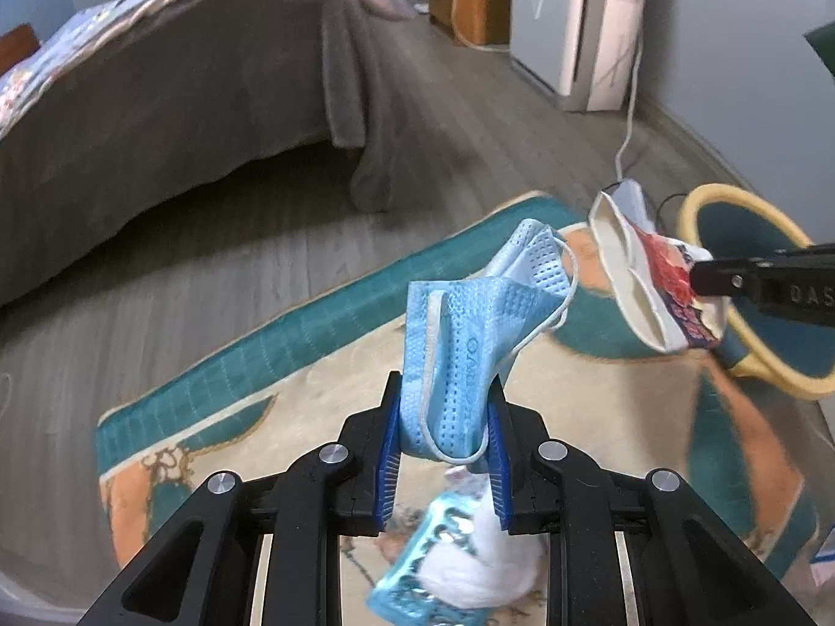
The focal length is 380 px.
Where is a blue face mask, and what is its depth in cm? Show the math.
Position in the image: (466, 330)
Endpoints: (408, 298), (513, 361)
Span in the image = √((513 − 408)² + (361 − 298)²) = 122 px
Real span ≈ 3.6 cm
Distance from the camera = focal length × real span / span in the image = 380 × 3.6 / 122 = 11.2 cm
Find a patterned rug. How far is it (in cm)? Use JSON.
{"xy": [277, 394], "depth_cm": 24.9}
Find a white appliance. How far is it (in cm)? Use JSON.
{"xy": [591, 0], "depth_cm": 67.8}
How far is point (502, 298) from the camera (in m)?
0.105
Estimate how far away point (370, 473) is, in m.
0.072
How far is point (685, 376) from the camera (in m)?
0.241
